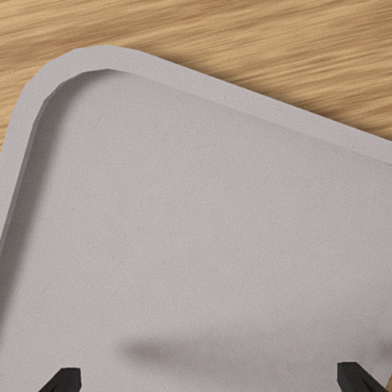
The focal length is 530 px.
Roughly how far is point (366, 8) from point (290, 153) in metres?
0.053

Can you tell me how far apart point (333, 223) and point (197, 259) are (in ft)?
0.160

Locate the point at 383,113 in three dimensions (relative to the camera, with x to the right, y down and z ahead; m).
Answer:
(0.064, -0.028, 0.180)

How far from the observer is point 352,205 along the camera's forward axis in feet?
0.600

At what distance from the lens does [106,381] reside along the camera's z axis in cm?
19.1

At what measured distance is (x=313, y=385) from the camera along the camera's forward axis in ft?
0.647

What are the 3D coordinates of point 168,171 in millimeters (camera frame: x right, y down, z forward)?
(-9, -8, 176)

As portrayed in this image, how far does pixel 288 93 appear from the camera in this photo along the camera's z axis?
17.6 centimetres

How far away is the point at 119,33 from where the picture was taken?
0.168m

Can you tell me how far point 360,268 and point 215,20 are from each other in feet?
0.325

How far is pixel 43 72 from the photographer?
0.158 metres

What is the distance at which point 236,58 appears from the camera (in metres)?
0.172

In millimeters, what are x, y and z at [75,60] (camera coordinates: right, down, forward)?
(-36, -40, 158)

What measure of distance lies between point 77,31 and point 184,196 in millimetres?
63

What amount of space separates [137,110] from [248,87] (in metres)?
0.037

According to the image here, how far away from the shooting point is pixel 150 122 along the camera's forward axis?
0.563ft

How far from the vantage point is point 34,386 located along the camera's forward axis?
0.189m
